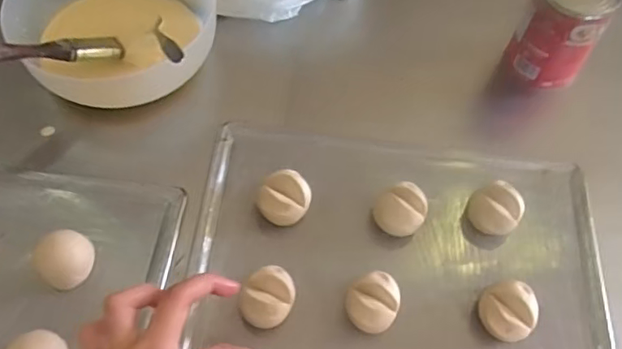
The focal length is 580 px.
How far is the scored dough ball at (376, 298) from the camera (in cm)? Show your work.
Edges: (373, 270), (373, 334)
True size ~ 4.8 cm
Size in pixels = 334 - 270 = 64 px
Depth = focal length * true size / size in pixels = 580 * 4.8 / 64 = 43.5 cm
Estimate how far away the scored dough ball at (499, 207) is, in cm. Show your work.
Edges: (466, 207), (525, 207)
True size ~ 4.9 cm
Size in pixels = 525 - 466 = 59 px
Depth = focal length * true size / size in pixels = 580 * 4.9 / 59 = 48.2 cm
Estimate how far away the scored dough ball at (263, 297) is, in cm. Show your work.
Edges: (267, 265), (267, 329)
True size ~ 4.8 cm
Size in pixels = 329 - 265 = 64 px
Depth = focal length * true size / size in pixels = 580 * 4.8 / 64 = 43.5 cm
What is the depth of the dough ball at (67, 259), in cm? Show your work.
Edges: (31, 259), (95, 259)
True size ~ 4.7 cm
Size in pixels = 95 - 31 = 64 px
Depth = focal length * true size / size in pixels = 580 * 4.7 / 64 = 42.6 cm
